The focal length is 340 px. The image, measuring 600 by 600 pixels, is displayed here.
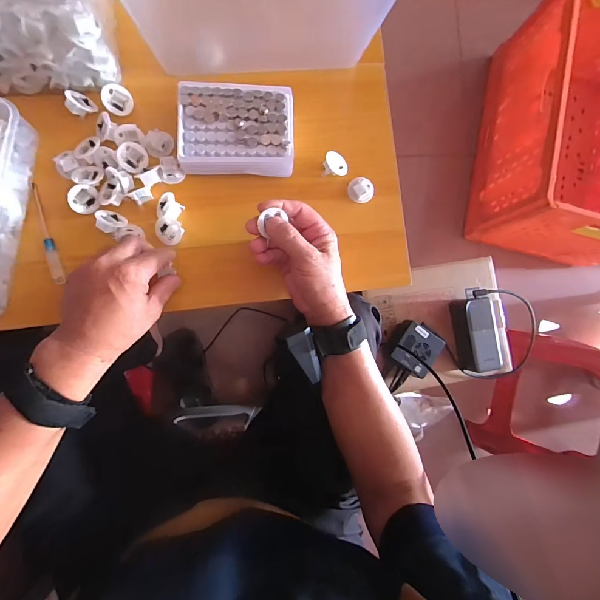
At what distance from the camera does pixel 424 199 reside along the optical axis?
3.473 ft

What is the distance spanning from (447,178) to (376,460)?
2.917 ft

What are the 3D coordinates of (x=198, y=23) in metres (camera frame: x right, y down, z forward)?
(-0.118, -0.323, 0.395)

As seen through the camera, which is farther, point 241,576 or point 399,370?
point 399,370

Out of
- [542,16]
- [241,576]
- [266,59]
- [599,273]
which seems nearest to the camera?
[241,576]

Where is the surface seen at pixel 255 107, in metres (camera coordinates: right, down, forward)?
(-0.051, -0.220, 0.387)

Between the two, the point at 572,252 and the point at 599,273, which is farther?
the point at 599,273

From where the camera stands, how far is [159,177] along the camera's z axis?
0.40m

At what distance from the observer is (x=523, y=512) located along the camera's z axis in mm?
626

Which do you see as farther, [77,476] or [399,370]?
[399,370]

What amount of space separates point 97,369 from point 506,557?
2.612 feet

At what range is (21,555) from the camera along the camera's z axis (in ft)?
1.29

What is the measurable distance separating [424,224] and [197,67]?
32.51 inches

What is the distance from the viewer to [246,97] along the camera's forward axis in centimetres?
39.0

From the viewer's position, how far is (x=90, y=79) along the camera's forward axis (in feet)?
1.29

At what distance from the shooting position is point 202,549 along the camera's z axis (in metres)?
0.33

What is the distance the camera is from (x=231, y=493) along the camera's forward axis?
54.7 cm

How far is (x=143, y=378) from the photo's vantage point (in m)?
0.75

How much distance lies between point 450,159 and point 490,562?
3.214ft

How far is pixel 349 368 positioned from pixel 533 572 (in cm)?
59.3

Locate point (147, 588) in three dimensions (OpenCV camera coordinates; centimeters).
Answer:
(-12.8, 24.3, 28.5)

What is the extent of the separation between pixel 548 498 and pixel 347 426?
474 millimetres

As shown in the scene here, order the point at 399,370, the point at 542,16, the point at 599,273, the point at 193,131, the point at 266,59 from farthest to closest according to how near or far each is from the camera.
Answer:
the point at 599,273 → the point at 542,16 → the point at 399,370 → the point at 266,59 → the point at 193,131
